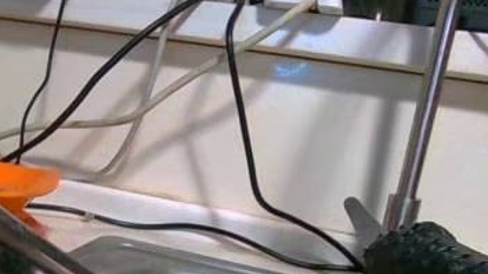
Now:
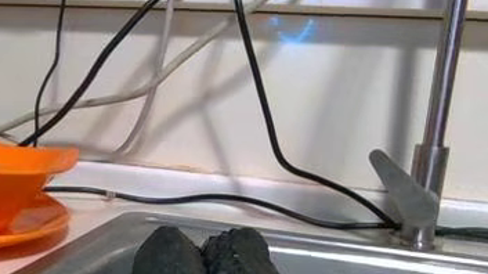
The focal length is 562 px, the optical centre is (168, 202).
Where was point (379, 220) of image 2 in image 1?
[349, 263]
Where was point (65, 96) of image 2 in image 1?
[53, 114]
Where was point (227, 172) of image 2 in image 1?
[206, 203]
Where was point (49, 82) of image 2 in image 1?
[37, 99]
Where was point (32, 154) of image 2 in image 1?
[14, 171]
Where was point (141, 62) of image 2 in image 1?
[131, 89]
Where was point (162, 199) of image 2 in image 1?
[140, 225]
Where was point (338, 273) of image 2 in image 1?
out of view
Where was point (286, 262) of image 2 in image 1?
out of view
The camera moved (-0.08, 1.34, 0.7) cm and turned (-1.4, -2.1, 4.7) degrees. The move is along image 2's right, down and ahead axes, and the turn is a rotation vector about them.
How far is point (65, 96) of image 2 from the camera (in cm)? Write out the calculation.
Same point in image 1: (53, 114)
Lens distortion: small
Without the rotation = (53, 114) rotated by (1.4, 2.1, -4.7) degrees = (67, 109)
Shift in y = 109 - 96 = 13 px
Pixels from centre = 109 - 202 = -93 px
Depth = (focal length * move down - pixels from centre * move ahead) / shift = (562 * 1.34 - (-93) * 0.7) / 13 = (753.08 - (-65.1)) / 13 = 818.18 / 13 = 62.9 cm
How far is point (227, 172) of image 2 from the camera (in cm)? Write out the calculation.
Same point in image 1: (206, 203)
Lens distortion: small
Without the rotation = (206, 203) rotated by (1.4, 2.1, -4.7) degrees = (226, 185)
Shift in y = 185 - 172 = 13 px
Pixels from centre = 185 - 202 = -17 px
Depth = (focal length * move down - pixels from centre * move ahead) / shift = (562 * 1.34 - (-17) * 0.7) / 13 = (753.08 - (-11.9)) / 13 = 764.98 / 13 = 58.8 cm
